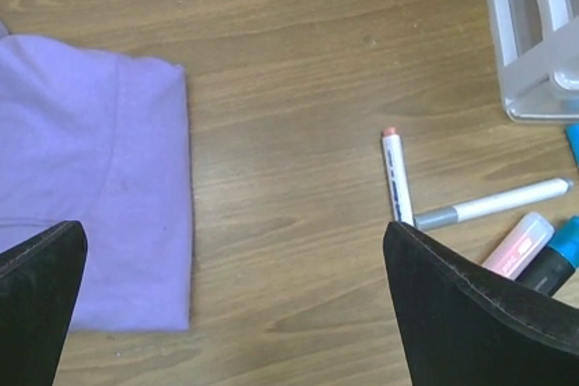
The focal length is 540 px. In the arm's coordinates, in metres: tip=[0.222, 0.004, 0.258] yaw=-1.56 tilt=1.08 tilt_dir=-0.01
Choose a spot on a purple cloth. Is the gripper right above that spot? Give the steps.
Purple cloth: at (40, 132)
Going straight down, the gripper lands at: (237, 260)
Gap right in the picture ≈ -0.134 m
Gap up in the picture ≈ 0.085 m
Picture right, in the arm's axes = (cos(yaw), sin(yaw)) = (cos(-1.56), sin(-1.56)) = (0.011, -1.000)
Picture up, in the arm's axes = (-sin(yaw), cos(yaw)) = (1.000, 0.011)
Move = gap right × picture right + gap up × picture up = -0.134 × (0.011, -1.000) + 0.085 × (1.000, 0.011) = (0.084, 0.135) m
New position = tip + move = (0.222, 0.004) + (0.084, 0.135) = (0.306, 0.139) m
Length of the move = √(0.084² + 0.135²) = 0.159 m
Lined up (within 0.02 m)? 0.159 ≥ 0.02, so no
